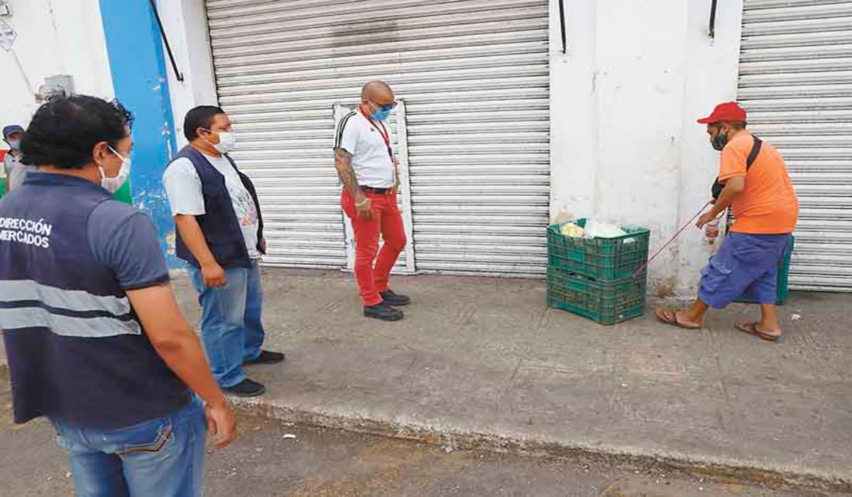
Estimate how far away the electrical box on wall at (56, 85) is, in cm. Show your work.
Edges: (37, 90), (74, 82)
Actual span ≈ 42.4 cm
Span in pixels = √((74 - 37)² + (90 - 82)²) = 38 px
Focal length ≈ 620 px
Depth = focal length · actual span / span in pixels = 620 · 42.4 / 38 = 691.8 cm
